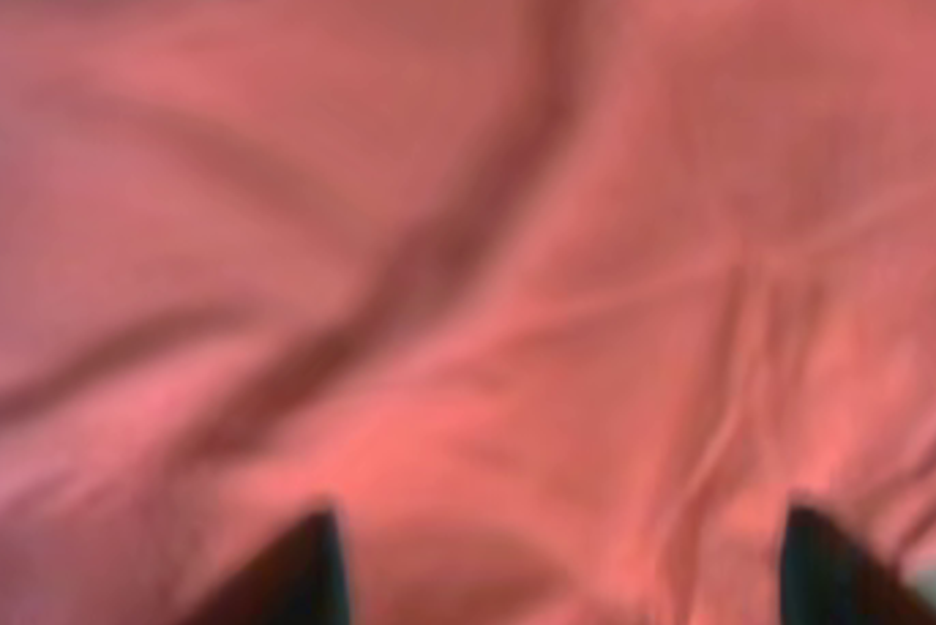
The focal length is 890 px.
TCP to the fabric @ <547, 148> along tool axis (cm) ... 14
